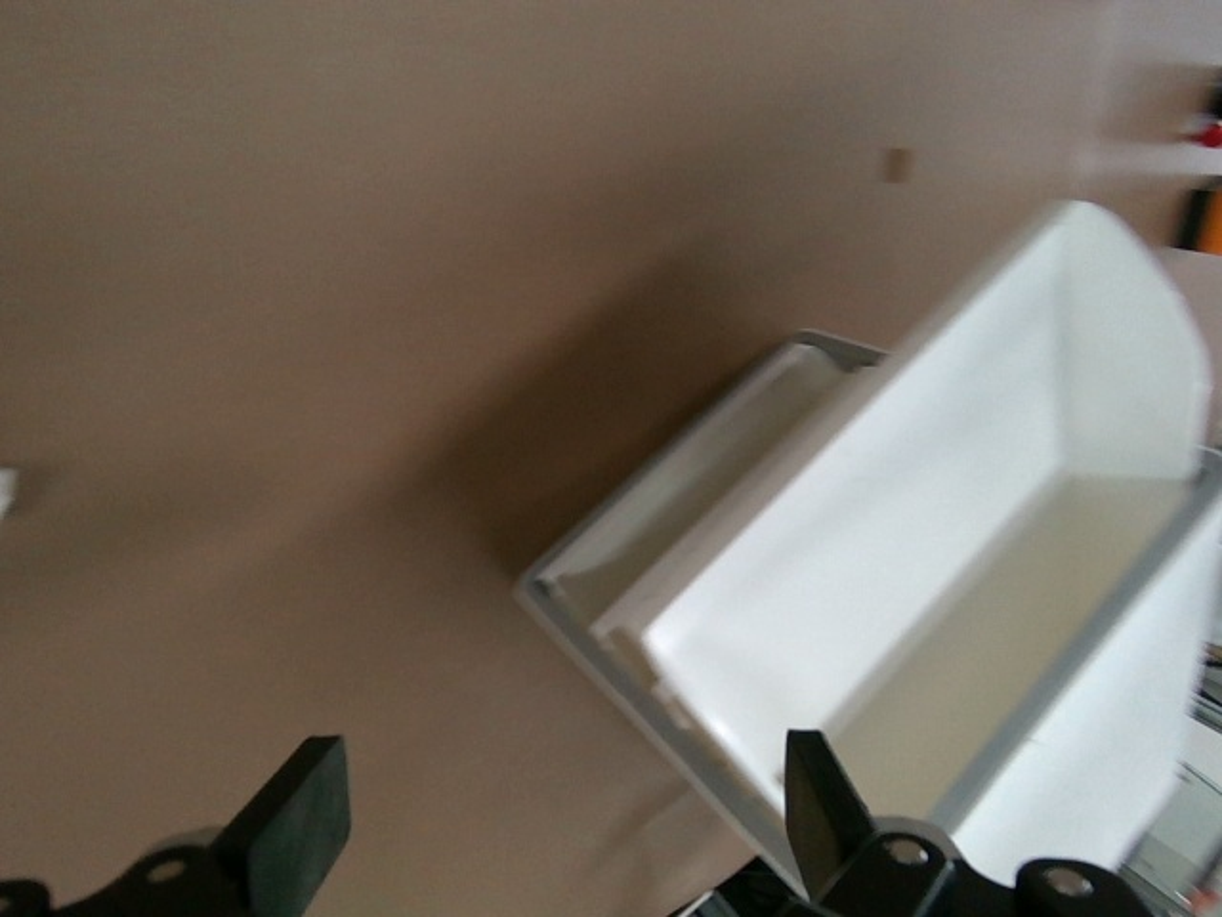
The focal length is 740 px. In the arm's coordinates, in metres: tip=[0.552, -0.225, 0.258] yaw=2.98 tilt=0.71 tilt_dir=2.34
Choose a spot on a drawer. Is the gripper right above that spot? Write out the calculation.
Drawer: pixel (917, 554)
Going straight down, the gripper lands at: (281, 390)
Error right in the image ≈ 0.265 m
Error up in the image ≈ -0.103 m
Image right, in the arm's axes = (cos(yaw), sin(yaw)) = (cos(2.98), sin(2.98)) = (-0.987, 0.161)
Image up, in the arm's axes = (-sin(yaw), cos(yaw)) = (-0.161, -0.987)
Move = error right × image right + error up × image up = 0.265 × (-0.987, 0.161) + (-0.103) × (-0.161, -0.987) = (-0.245, 0.144) m
New position = tip + move = (0.552, -0.225) + (-0.245, 0.144) = (0.307, -0.081) m
Distance to move = √((-0.245)² + 0.144²) = 0.284 m
Lined up (within 0.02 m)? 0.284 ≥ 0.02, so no
